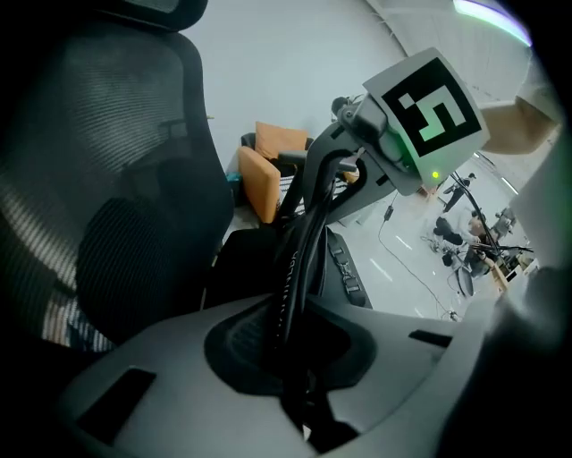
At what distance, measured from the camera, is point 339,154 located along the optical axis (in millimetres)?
144

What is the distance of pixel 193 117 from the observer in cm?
18.9

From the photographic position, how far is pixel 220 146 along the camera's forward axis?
1.07 m

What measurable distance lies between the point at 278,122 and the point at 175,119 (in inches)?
52.79

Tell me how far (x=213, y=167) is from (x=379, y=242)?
1.63 m

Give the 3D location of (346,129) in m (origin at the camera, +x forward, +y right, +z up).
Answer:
(0.122, 0.068, 0.108)

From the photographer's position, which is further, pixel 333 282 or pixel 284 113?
pixel 284 113

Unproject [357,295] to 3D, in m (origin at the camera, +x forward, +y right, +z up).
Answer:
(0.372, 0.234, -0.215)

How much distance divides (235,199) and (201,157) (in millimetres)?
1148

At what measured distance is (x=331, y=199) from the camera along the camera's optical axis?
168mm

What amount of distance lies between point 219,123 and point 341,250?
1.31m

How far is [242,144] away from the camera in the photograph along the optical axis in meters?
1.14

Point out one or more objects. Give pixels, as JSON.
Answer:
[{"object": "black bag strap", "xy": [298, 241]}]

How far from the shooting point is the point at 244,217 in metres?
1.30

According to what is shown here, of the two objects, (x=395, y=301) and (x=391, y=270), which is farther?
(x=391, y=270)

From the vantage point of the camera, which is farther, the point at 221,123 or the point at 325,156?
the point at 221,123

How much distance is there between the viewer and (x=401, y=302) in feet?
2.83

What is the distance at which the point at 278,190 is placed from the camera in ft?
2.85
